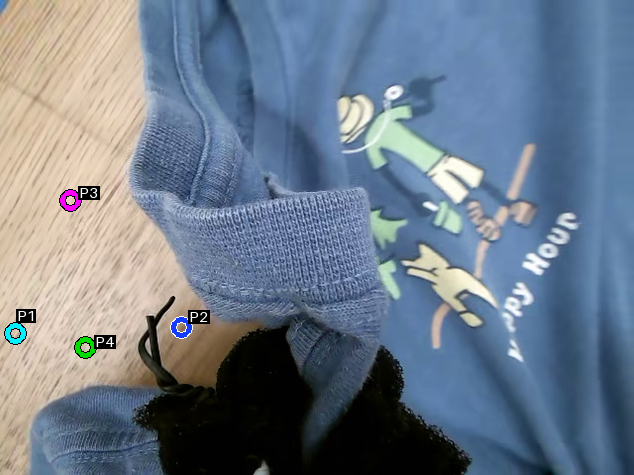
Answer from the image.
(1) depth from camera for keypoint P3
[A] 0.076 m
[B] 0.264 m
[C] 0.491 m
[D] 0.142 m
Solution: D
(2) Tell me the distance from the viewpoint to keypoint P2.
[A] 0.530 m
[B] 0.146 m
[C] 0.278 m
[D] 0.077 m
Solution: B
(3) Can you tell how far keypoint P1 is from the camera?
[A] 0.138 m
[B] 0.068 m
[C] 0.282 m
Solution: A
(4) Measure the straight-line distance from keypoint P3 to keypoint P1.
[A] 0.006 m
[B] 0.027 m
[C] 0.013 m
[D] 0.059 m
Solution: D
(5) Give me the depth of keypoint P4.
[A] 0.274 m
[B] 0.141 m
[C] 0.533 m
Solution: B
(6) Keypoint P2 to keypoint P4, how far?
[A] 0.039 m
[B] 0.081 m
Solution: A
